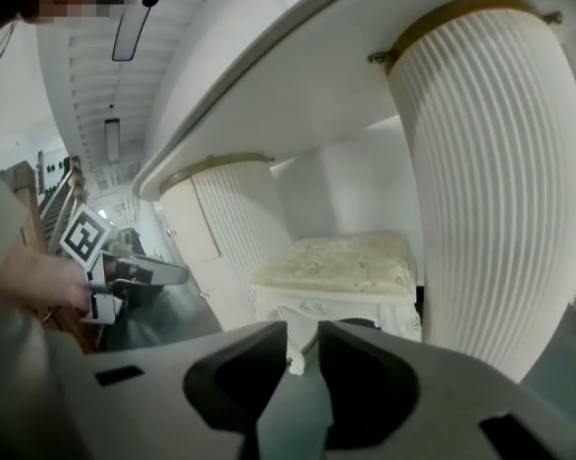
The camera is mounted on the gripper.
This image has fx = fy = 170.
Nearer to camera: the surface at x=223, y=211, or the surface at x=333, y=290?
The surface at x=333, y=290.
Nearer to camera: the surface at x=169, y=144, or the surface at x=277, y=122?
The surface at x=169, y=144.
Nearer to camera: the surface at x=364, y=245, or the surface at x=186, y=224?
The surface at x=364, y=245.
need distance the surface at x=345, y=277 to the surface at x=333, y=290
About 31 millimetres.
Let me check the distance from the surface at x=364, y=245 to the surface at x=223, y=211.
About 363 millimetres.
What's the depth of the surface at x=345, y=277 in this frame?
About 273 millimetres.
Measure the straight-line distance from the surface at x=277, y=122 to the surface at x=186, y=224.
About 358 millimetres.
